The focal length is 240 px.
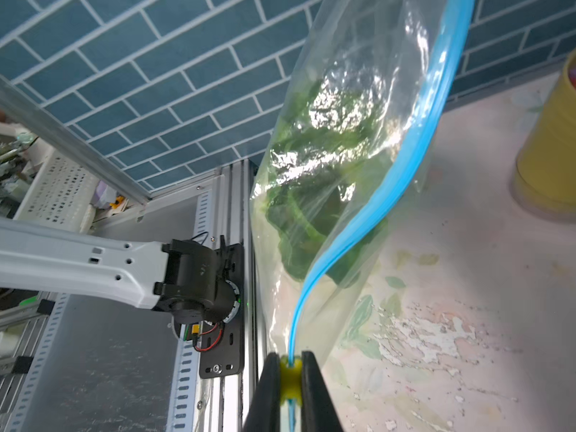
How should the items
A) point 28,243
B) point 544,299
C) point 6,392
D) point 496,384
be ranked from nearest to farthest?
point 28,243, point 496,384, point 544,299, point 6,392

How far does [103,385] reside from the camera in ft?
1.364

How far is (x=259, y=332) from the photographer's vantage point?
0.364 meters

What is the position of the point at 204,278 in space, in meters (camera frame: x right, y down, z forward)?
(-0.102, 0.072, 0.294)

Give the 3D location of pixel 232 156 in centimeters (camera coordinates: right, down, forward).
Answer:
(-12.6, -12.4, 55.4)

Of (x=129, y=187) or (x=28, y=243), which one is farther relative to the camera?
(x=129, y=187)

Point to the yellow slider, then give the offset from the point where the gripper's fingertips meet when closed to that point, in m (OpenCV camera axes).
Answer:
(289, 378), offset (0.001, -0.001, -0.010)

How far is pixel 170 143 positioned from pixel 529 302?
0.621m

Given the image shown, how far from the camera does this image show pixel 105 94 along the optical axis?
42.2 centimetres

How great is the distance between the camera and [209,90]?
0.432 metres

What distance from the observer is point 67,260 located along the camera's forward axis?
215mm

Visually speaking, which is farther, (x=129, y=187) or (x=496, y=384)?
(x=129, y=187)

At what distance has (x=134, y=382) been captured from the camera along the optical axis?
0.398 m

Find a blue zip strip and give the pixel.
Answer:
[398, 179]

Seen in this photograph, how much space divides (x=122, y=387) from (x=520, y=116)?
78.1 cm

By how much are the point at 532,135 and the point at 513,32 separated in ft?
0.762

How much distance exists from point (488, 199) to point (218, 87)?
0.454 metres

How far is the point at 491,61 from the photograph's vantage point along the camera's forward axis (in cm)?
43.0

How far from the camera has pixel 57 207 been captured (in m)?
0.551
